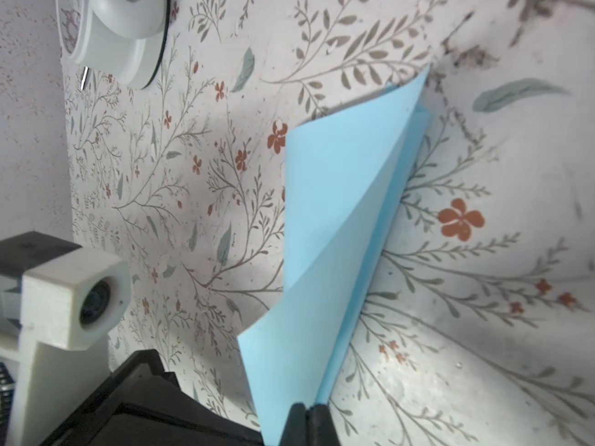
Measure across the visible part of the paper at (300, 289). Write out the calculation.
True size ≈ 12.8 cm
Endpoints: (256, 413), (368, 101)
Size in pixels = sqrt((368 - 256)^2 + (413 - 101)^2) = 331 px
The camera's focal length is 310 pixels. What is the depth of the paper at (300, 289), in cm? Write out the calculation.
Distance from the camera = focal length * true size / size in pixels = 310 * 12.8 / 331 = 12.0 cm
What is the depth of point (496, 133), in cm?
9.9
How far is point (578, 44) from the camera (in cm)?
8.4
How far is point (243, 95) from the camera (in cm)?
18.7
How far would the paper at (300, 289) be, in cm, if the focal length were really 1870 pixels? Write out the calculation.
Distance from the camera = focal length * true size / size in pixels = 1870 * 12.8 / 331 = 72.3 cm
